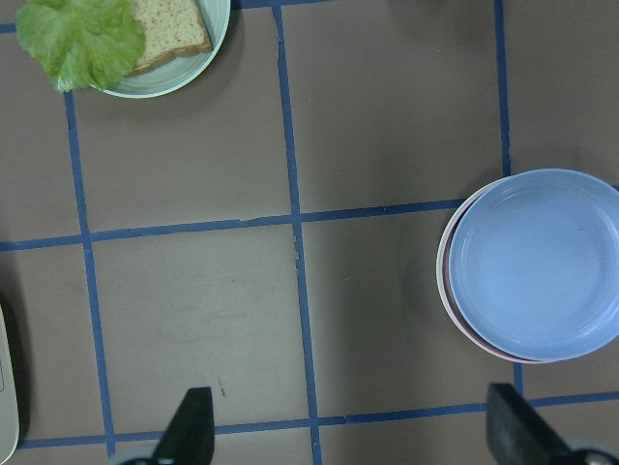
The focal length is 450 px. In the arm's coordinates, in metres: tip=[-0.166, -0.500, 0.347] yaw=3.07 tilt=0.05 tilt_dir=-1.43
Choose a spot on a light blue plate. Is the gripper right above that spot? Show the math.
Light blue plate: at (534, 254)
Going straight down, the gripper lands at: (326, 265)
Offset right in the picture ≈ 0.236 m
Offset up in the picture ≈ 0.012 m
Picture right, in the arm's axes = (cos(yaw), sin(yaw)) = (cos(3.07), sin(3.07)) = (-0.997, 0.072)
Picture up, in the arm's axes = (-sin(yaw), cos(yaw)) = (-0.072, -0.997)
Move = offset right · picture right + offset up · picture up = 0.236 · (-0.997, 0.072) + 0.012 · (-0.072, -0.997) = (-0.236, 0.005) m
New position = tip + move = (-0.166, -0.500) + (-0.236, 0.005) = (-0.402, -0.495) m
Distance to move = √((-0.236)² + 0.005²) = 0.236 m
Lined up (within 0.02 m)? 0.236 ≥ 0.02, so no
